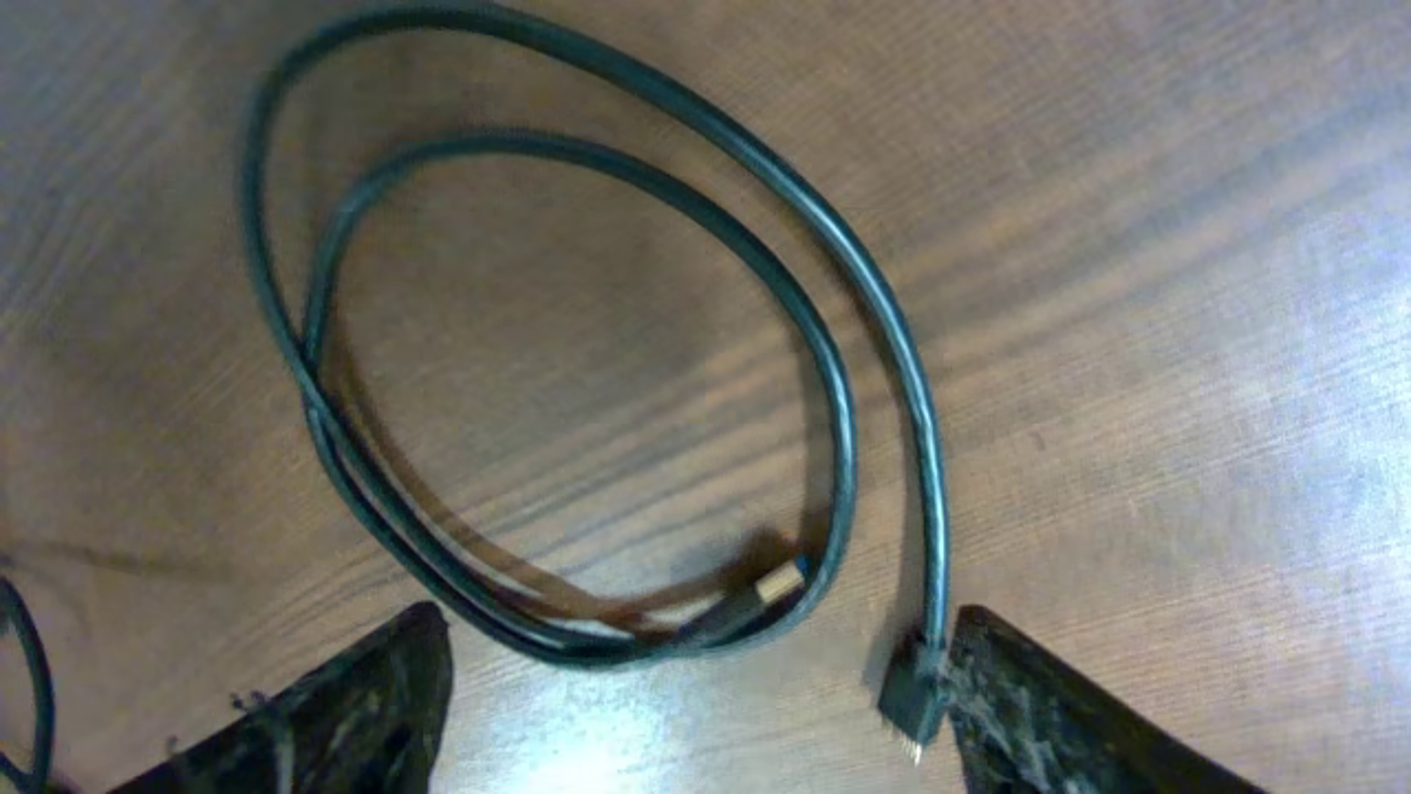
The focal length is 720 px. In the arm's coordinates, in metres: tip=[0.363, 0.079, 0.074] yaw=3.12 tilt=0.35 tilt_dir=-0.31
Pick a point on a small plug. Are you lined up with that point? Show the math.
Small plug: pixel (913, 704)
Going straight down, the gripper lands at: (818, 434)
Offset right in the image ≈ 0.030 m
Offset up in the image ≈ -0.070 m
Image right, in the arm's axes = (cos(yaw), sin(yaw)) = (cos(3.12), sin(3.12)) = (-1.000, 0.022)
Image up, in the arm's axes = (-sin(yaw), cos(yaw)) = (-0.022, -1.000)
Move = offset right * image right + offset up * image up = 0.030 * (-1.000, 0.022) + (-0.070) * (-0.022, -1.000) = (-0.028, 0.071) m
Goal = tip + move = (0.363, 0.079) + (-0.028, 0.071) = (0.335, 0.150) m
Length of the move = sqrt((-0.028)^2 + 0.071^2) = 0.076 m
Lined up (within 0.02 m)? 0.076 >= 0.02, so no
